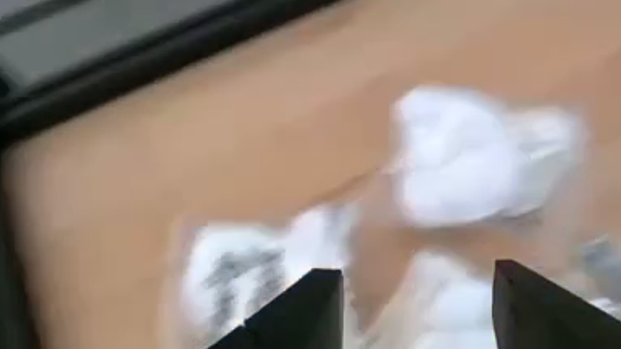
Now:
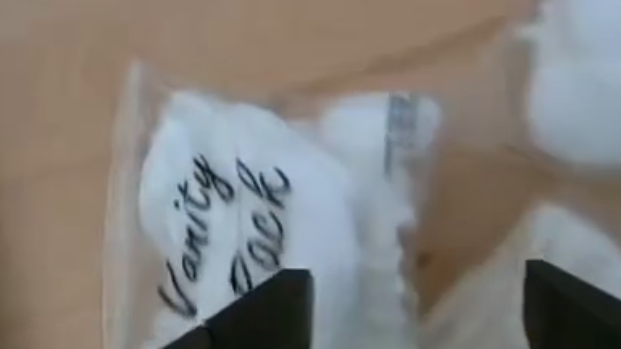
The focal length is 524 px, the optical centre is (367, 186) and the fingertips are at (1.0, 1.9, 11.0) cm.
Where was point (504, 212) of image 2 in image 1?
[398, 262]
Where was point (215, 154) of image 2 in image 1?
[233, 249]
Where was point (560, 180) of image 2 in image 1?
[425, 238]
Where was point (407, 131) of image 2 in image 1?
[336, 221]
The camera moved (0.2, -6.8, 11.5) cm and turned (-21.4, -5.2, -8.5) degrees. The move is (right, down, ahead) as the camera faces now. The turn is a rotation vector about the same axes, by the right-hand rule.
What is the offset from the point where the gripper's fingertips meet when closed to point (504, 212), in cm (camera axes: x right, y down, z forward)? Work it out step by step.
In image 1: (398, 262)
Lens distortion: small
Corrected for the turn = (398, 262) rotated by (21.4, 5.2, 8.5) degrees = (450, 72)
Disparity in y = 72 − 212 = -140 px
Pixels from centre = 72 − 186 = -114 px
Depth = (focal length × move down − pixels from centre × move ahead) / disparity = (524 × (-6.8) − (-114) × 11.5) / (-140) = (-3563.2 − (-1311)) / (-140) = -2252.2 / (-140) = 16.1 cm
Right of the camera = (x − centre x) × depth / focal length = (504 − 367) × 16.1 / 524 = 4.2 cm
Down from the camera = (y − centre y) × depth / focal length = (212 − 186) × 16.1 / 524 = 0.8 cm
From the fingertips = (right, down, depth) − fingertips = (4.2, 0.8, 16.1) − (1.0, 1.9, 11.0) = (3.2, -1.1, 5.1) cm
Between the fingers? no
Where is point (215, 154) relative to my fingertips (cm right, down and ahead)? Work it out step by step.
In image 1: (233, 249)
Lens distortion: small
Corrected for the turn = (233, 249) rotated by (21.4, 5.2, 8.5) degrees = (286, 34)
Disparity in y = 34 − 154 = -120 px
Pixels from centre = 34 − 186 = -152 px
Depth = (focal length × move down − pixels from centre × move ahead) / disparity = (524 × (-6.8) − (-152) × 11.5) / (-120) = (-3563.2 − (-1748)) / (-120) = -1815.2 / (-120) = 15.1 cm
Right of the camera = (x − centre x) × depth / focal length = (215 − 367) × 15.1 / 524 = -4.4 cm
Down from the camera = (y − centre y) × depth / focal length = (154 − 186) × 15.1 / 524 = -0.9 cm
From the fingertips = (right, down, depth) − fingertips = (-4.4, -0.9, 15.1) − (1.0, 1.9, 11.0) = (-5.4, -2.8, 4.1) cm
Between the fingers? no
